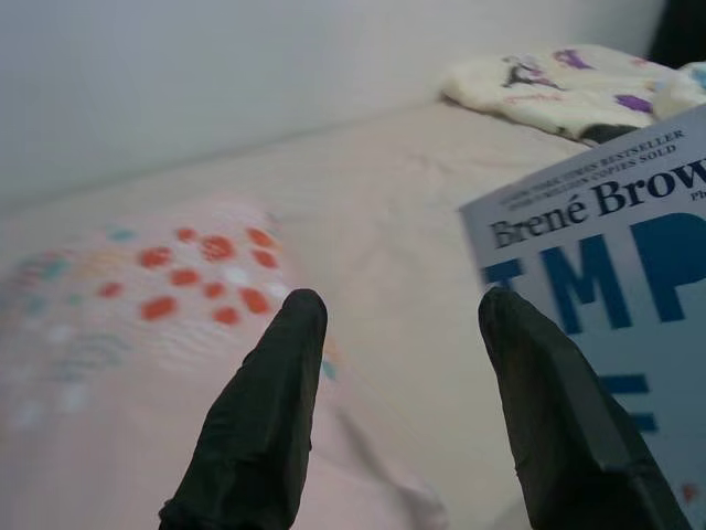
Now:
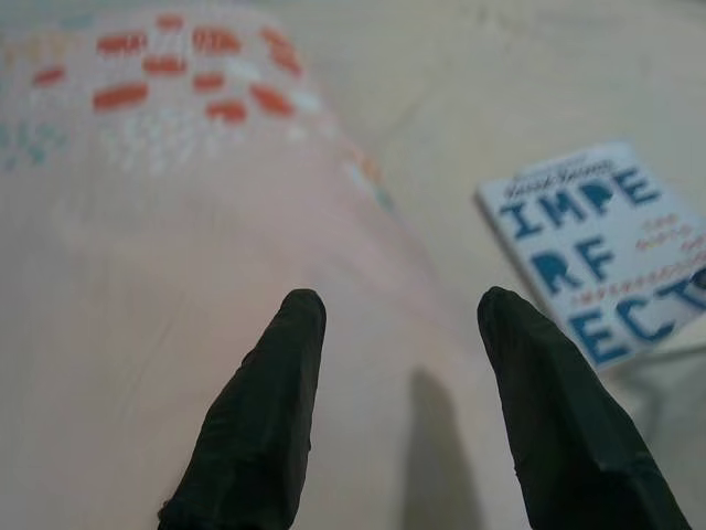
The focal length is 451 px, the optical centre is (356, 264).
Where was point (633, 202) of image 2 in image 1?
hidden
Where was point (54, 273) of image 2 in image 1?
[133, 446]
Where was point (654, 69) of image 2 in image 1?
hidden
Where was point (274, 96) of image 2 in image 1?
[257, 296]
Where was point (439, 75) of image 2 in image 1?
[390, 224]
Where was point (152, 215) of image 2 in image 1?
[186, 404]
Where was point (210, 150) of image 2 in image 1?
[217, 351]
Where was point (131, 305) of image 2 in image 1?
[179, 466]
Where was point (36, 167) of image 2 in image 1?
[112, 368]
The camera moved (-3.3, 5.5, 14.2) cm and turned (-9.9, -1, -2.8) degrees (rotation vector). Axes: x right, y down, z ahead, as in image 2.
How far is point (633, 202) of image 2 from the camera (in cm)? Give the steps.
In image 1: hidden, so can't triangulate
Depth by eye ≈ 37.8 cm
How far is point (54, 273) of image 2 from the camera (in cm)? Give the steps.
In image 1: (133, 446)
Lens distortion: small
With the camera's turn undone = (133, 446) rotated by (9.9, 1, 2.8) degrees = (147, 349)
Shift in x = 147 - 54 = 93 px
Pixels from centre = 147 - 356 = -209 px
Depth = (focal length × move right - pixels from centre × move ahead) / shift = (451 × (-3.3) - (-209) × 14.2) / 93 = (-1488.3 - (-2967.8)) / 93 = 1479.5 / 93 = 15.9 cm
